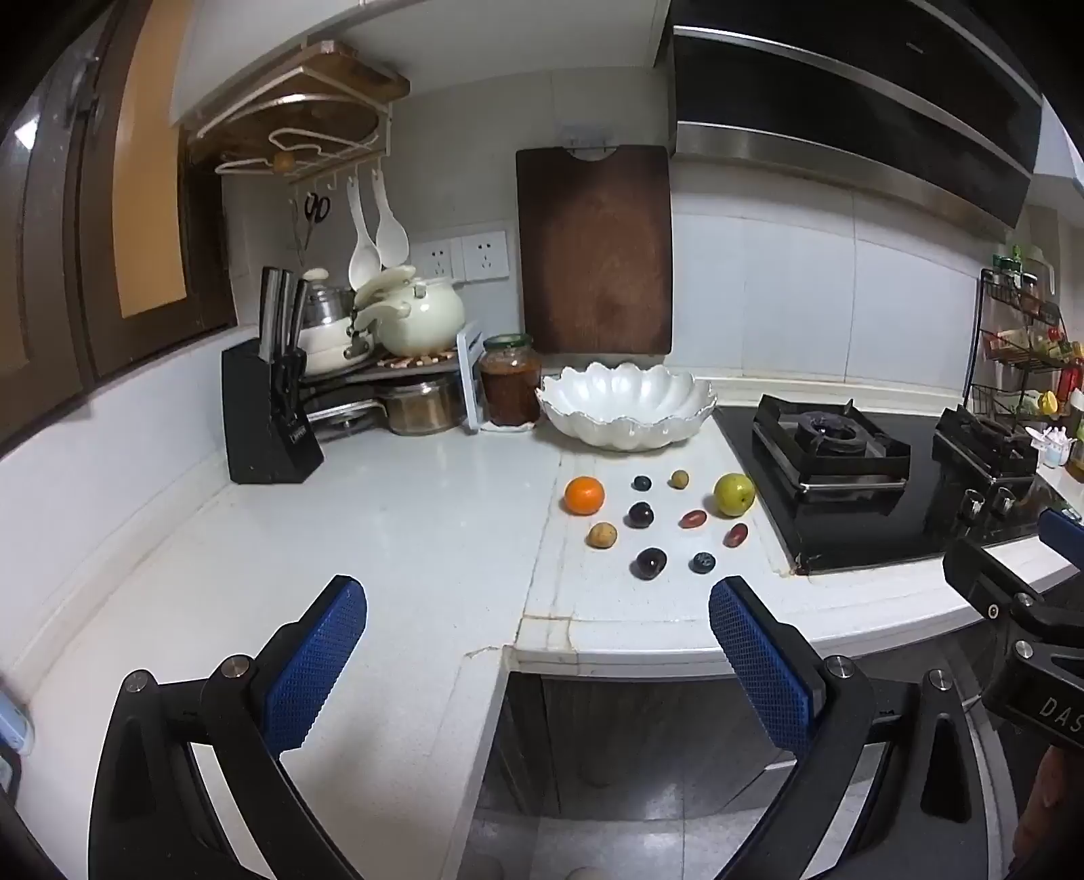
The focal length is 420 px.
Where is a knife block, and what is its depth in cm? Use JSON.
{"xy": [272, 444], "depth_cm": 54.5}
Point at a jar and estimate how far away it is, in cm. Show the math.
Pixel: (509, 365)
Endpoints: (510, 334), (510, 426)
Apparent size = 426 - 334 = 92 px
Physical size ≈ 15.1 cm
Depth = focal length · physical size / apparent size = 420 · 15.1 / 92 = 68.9 cm
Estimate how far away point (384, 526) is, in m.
0.471
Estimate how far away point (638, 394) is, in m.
0.746
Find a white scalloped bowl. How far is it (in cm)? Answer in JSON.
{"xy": [608, 401], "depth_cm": 73.9}
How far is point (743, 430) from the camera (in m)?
0.622
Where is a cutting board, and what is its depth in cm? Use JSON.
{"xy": [596, 246], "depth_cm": 65.3}
